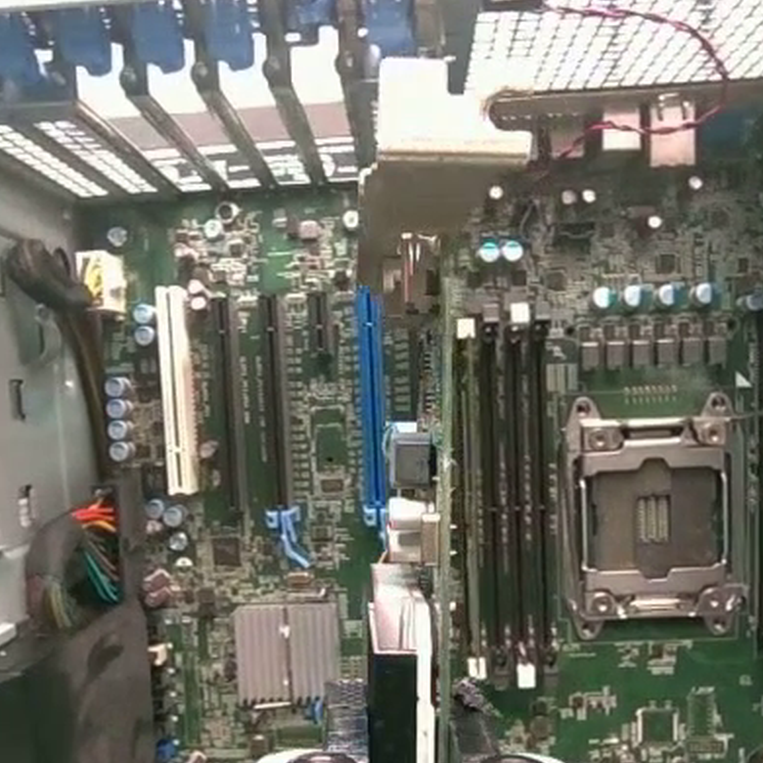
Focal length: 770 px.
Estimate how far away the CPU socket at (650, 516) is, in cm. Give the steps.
True size: about 8.5 cm
Opposite edges: (646, 418), (655, 620)
Size in pixels = sqrt((655 - 646)^2 + (620 - 418)^2) = 202 px
Distance = focal length * true size / size in pixels = 770 * 8.5 / 202 = 32.4 cm
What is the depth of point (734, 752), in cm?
33.2
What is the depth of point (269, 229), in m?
0.324
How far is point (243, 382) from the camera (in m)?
0.328
